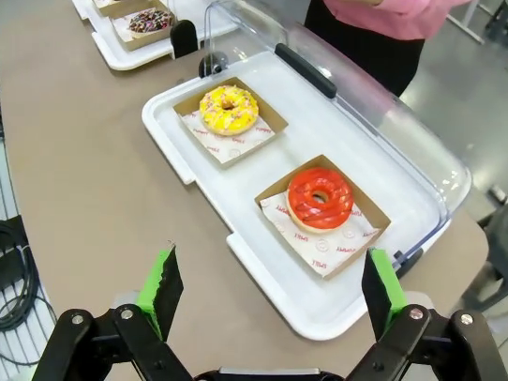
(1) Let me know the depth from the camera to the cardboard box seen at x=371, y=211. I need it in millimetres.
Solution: Estimated at 458 millimetres.
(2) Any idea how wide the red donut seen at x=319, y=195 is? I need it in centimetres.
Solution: Approximately 8.9 centimetres.
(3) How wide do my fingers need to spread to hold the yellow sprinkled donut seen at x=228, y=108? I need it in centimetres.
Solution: Somewhere near 9.3 centimetres.
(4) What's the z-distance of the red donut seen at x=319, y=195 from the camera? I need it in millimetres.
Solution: Its depth is about 464 millimetres.
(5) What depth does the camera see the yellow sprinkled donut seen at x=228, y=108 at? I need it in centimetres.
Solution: Somewhere near 55.5 centimetres.
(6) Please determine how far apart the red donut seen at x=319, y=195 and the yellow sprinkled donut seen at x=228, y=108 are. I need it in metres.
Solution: 0.213 metres
